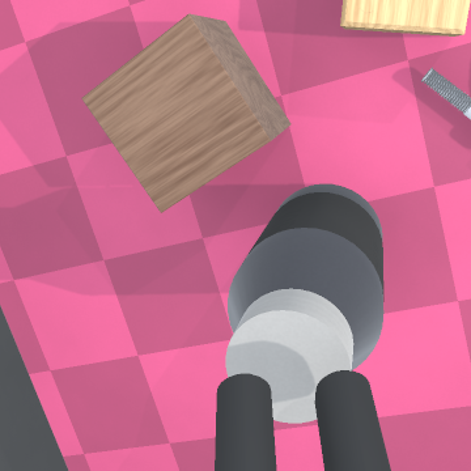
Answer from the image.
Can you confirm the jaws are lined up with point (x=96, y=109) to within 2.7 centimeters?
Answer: No.
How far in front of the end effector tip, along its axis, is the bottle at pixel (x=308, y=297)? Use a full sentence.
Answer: Ignoring sideways offset, the bottle at pixel (x=308, y=297) is ahead of the fingertips along the gripper's pointing direction by 2.3 centimeters.
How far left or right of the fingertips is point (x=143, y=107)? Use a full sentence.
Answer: To be in line with point (x=143, y=107), the fingertips should slide 4.1 centimeters left.
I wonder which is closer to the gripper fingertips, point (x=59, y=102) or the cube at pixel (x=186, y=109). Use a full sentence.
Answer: Comparing distances from the fingertips to point (x=59, y=102) and to the cube at pixel (x=186, y=109), the shorter one belongs to the cube at pixel (x=186, y=109).
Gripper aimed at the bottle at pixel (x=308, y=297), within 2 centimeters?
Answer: Yes.
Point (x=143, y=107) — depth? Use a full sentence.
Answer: From where the picture was taken, point (x=143, y=107) is about 18.6 centimeters away.
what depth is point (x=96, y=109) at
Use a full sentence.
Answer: From the lens, point (x=96, y=109) is about 18.9 centimeters away.
